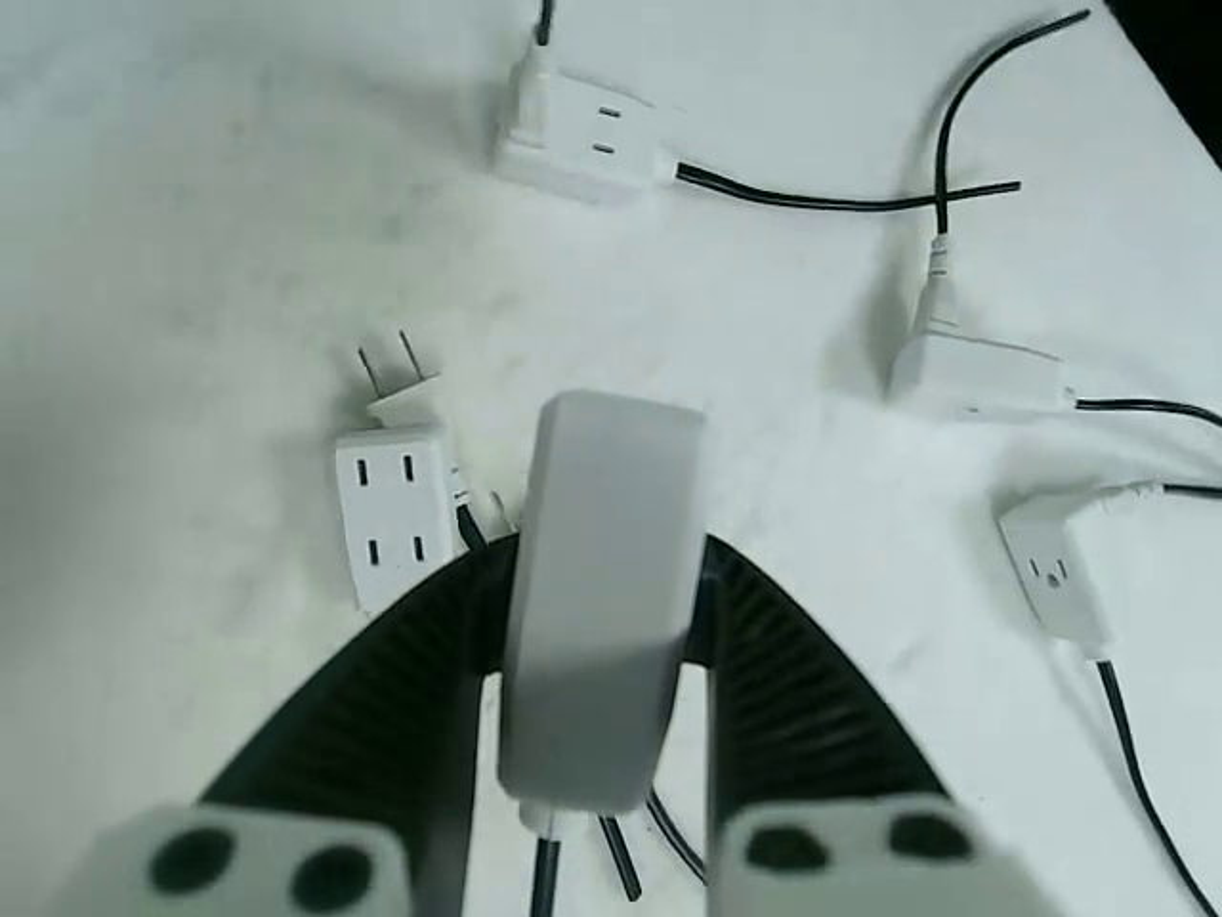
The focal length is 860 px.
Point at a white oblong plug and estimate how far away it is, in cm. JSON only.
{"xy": [604, 648], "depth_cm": 11.4}
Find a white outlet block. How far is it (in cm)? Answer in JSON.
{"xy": [400, 507], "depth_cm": 22.6}
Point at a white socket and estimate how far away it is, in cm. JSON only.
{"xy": [585, 142], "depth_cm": 25.4}
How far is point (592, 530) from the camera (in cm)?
11.4
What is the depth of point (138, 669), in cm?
22.6
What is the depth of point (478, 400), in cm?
25.9
